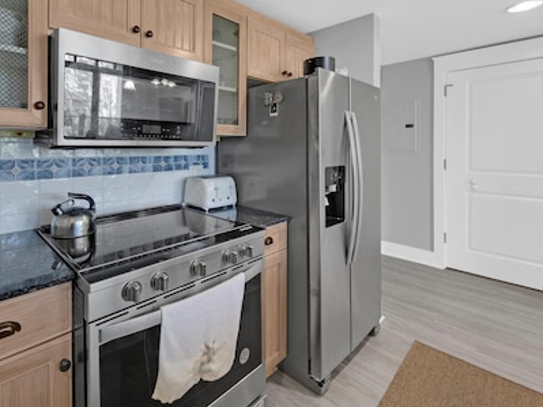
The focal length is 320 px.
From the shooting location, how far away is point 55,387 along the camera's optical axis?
980 millimetres

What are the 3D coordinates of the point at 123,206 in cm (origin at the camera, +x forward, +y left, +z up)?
(185, 92, -1)

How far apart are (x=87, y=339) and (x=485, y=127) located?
412 cm

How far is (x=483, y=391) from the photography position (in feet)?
7.03

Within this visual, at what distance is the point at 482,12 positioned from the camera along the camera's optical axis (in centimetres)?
276

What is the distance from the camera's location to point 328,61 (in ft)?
7.01

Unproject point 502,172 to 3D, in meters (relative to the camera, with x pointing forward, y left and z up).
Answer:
(3.75, -2.30, 0.33)

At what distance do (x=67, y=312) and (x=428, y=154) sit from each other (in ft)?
13.3

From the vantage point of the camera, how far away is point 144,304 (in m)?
1.12

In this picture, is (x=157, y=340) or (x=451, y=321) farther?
(x=451, y=321)

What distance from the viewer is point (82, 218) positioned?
1.34 metres

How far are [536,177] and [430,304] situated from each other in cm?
164

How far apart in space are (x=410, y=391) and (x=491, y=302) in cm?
175

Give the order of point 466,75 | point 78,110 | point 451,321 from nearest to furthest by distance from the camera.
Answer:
point 78,110 < point 451,321 < point 466,75

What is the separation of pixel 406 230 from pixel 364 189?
2.34m

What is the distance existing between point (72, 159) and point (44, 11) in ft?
2.36

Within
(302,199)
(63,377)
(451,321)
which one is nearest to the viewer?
(63,377)

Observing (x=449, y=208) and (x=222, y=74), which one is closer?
(x=222, y=74)

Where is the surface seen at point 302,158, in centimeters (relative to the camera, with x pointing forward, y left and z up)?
(191, -15, 26)

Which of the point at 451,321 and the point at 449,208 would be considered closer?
the point at 451,321

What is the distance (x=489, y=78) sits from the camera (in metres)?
3.69

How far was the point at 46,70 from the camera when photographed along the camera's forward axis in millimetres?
1211

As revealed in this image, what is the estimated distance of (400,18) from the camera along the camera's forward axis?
273cm
